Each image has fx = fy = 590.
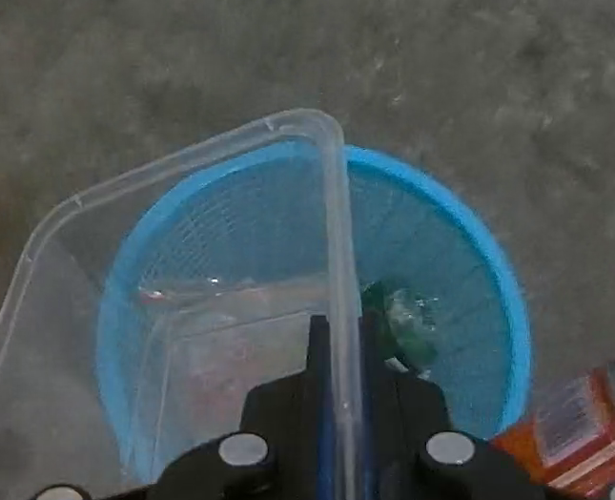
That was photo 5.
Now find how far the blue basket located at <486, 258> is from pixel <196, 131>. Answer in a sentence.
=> The 3D distance between pixel <196, 131> and the blue basket located at <486, 258> comes to 35.1 cm.
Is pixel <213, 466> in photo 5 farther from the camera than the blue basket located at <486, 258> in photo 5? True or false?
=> false
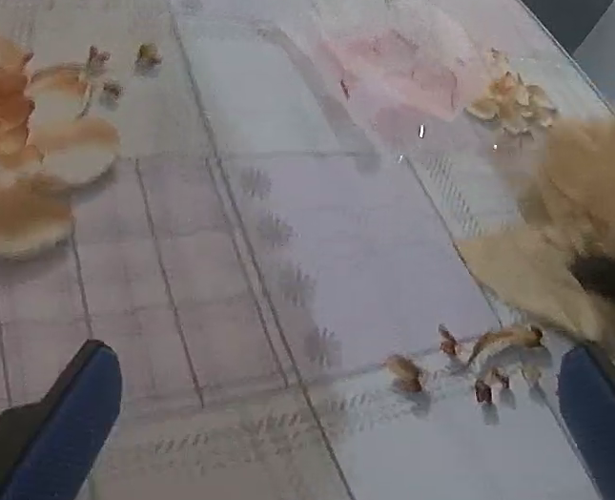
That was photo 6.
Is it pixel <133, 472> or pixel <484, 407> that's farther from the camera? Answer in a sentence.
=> As for pixel <133, 472> and pixel <484, 407>, the farther away is pixel <484, 407>.
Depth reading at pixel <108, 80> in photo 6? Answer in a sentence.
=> Pixel <108, 80> in photo 6 lies at roughly 22.9 cm from the camera.
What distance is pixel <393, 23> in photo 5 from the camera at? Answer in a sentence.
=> Relative to the camera, pixel <393, 23> in photo 5 sits at a depth of 66.4 cm.
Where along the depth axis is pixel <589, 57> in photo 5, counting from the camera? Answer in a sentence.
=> The camera is separated from pixel <589, 57> in photo 5 by 68.7 cm.
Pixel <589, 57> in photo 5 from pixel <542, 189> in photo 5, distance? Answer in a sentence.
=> The distance of pixel <589, 57> in photo 5 from pixel <542, 189> in photo 5 is about 23.6 cm.
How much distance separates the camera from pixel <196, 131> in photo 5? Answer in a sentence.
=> By my estimate, pixel <196, 131> in photo 5 is 58.4 cm from the camera.
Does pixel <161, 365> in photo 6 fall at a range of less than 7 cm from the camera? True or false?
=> false
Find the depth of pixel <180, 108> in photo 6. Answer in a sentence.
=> The distance from the camera to pixel <180, 108> in photo 6 is 23.6 cm.
